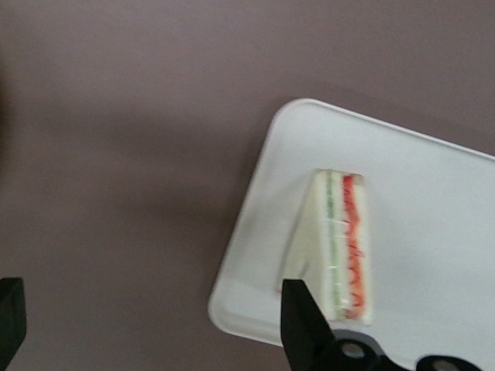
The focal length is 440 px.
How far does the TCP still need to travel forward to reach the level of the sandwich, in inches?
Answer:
approximately 8.2 in
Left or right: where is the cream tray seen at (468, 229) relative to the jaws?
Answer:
right
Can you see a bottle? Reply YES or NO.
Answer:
NO
